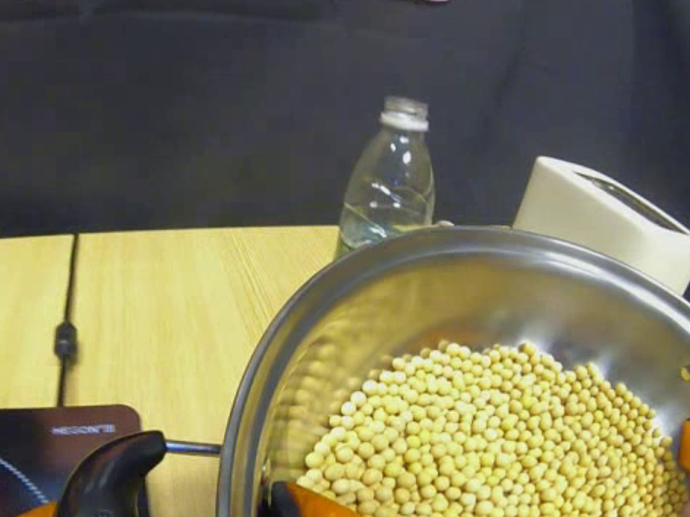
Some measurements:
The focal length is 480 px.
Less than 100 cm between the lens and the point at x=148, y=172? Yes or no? yes
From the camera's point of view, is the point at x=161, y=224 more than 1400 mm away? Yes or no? no
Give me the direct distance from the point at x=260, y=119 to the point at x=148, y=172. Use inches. They're about 6.0 in apart.
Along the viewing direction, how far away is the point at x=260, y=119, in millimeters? Its depth is about 528 mm.
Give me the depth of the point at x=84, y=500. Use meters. The camera is 0.086 m from the point at x=84, y=500.
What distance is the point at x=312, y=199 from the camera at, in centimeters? Close to 63.4 cm.
